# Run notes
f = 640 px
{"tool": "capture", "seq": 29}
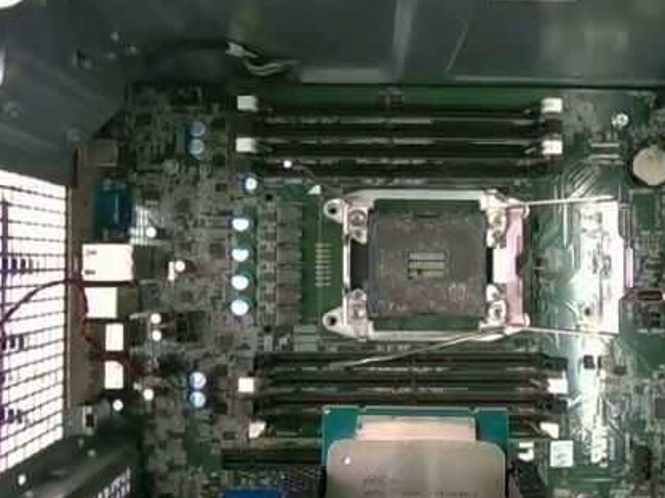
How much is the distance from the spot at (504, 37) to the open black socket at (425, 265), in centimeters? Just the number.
11.5
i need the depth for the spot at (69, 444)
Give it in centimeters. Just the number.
28.8
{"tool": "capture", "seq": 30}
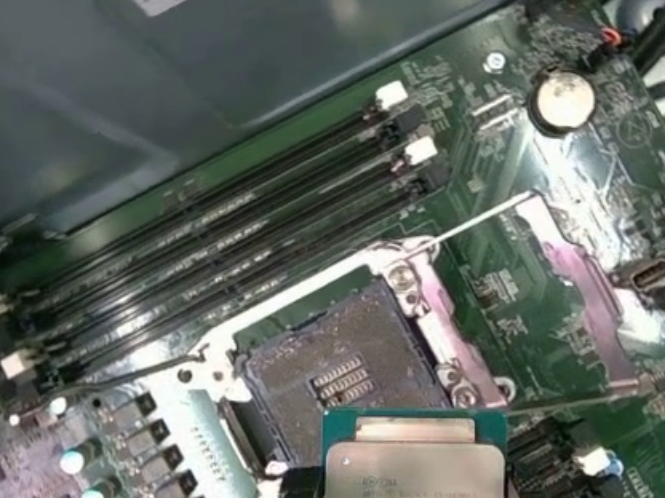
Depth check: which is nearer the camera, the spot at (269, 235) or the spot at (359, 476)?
spot at (359, 476)
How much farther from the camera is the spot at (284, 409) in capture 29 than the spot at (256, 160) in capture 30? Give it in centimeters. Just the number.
9.1
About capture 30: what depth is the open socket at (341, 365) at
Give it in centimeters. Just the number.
21.8
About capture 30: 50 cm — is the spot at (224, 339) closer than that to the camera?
Yes
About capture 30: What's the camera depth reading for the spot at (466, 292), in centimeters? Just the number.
21.8
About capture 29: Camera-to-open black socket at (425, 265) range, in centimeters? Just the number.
31.4
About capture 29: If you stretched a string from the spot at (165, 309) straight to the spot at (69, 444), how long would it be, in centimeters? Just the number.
7.4
